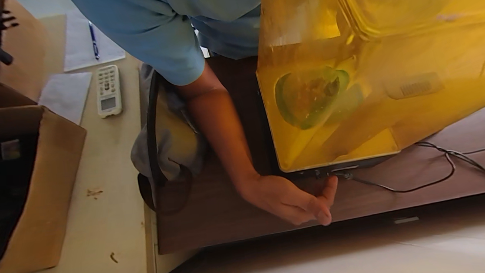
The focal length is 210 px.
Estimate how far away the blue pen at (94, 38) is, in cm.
54.5
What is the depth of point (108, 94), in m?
0.467
